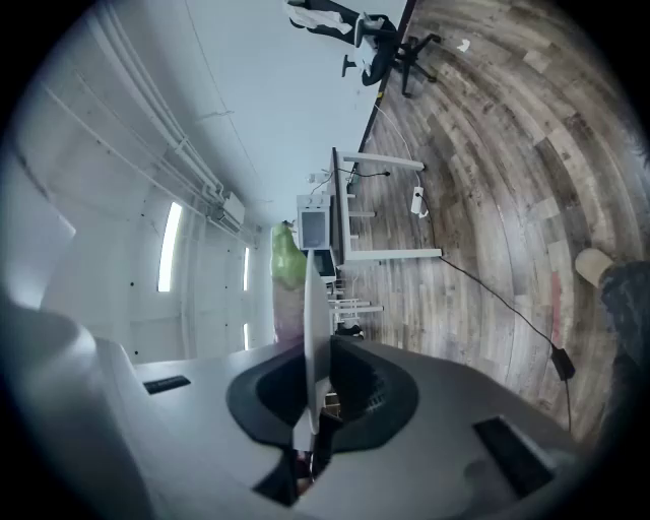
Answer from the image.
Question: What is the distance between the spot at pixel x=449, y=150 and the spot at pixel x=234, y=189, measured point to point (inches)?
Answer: 162.5 inches.

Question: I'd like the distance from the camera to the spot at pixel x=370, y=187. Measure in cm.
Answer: 224.8 centimeters.

